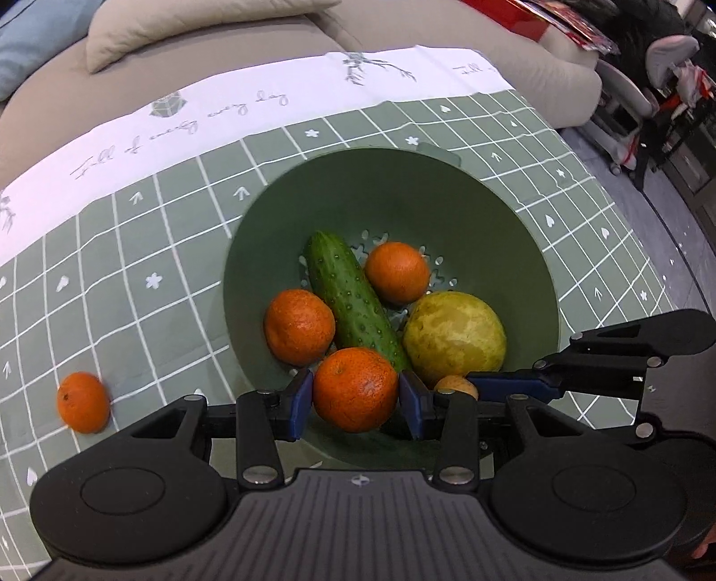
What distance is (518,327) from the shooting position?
20.8 centimetres

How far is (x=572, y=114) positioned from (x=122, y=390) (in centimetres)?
131.3

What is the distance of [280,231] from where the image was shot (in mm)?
207

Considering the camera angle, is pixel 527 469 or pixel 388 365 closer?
pixel 527 469

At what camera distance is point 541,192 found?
1.126 feet

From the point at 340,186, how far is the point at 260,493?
0.203m

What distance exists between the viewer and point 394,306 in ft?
0.769

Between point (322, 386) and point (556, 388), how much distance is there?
11.1 cm

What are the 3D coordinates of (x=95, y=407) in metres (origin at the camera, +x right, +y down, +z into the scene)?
(-0.179, 0.074, 0.164)

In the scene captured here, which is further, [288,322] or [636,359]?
[288,322]

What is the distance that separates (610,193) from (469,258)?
1.346 m

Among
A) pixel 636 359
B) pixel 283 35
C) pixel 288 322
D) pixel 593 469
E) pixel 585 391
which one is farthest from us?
pixel 283 35

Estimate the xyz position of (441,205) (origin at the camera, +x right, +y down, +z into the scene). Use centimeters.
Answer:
(6.1, -7.0, 23.8)

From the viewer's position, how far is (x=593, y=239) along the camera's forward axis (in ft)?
1.092

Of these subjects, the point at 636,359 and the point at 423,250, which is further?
the point at 423,250

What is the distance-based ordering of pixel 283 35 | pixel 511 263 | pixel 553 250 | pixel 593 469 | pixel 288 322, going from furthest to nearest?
pixel 283 35 > pixel 553 250 > pixel 511 263 > pixel 288 322 > pixel 593 469

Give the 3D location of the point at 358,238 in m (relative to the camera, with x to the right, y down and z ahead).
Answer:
(-0.001, -0.048, 0.262)

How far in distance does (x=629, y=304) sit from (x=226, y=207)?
451 mm

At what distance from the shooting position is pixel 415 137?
1.108 feet

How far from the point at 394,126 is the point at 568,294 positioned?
263 millimetres

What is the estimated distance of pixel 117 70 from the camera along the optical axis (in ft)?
1.054

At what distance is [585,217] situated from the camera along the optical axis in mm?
344

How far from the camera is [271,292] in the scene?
0.213m
